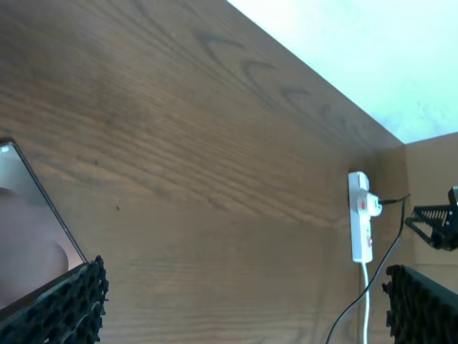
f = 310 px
**Question:** Distance, please: fingertips to the phone at (14, 249). Tell me briefly.
**Answer:** Something like 10.2 inches.

